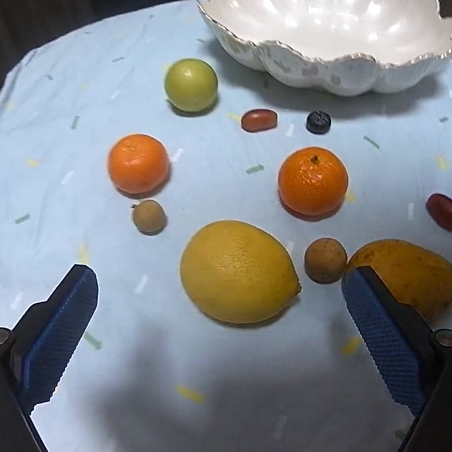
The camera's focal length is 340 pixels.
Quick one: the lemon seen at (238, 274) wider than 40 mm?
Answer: Yes.
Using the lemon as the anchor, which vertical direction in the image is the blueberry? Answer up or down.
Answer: Up.
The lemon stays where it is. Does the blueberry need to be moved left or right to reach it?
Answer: Left.
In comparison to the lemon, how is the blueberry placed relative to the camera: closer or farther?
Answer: Farther.
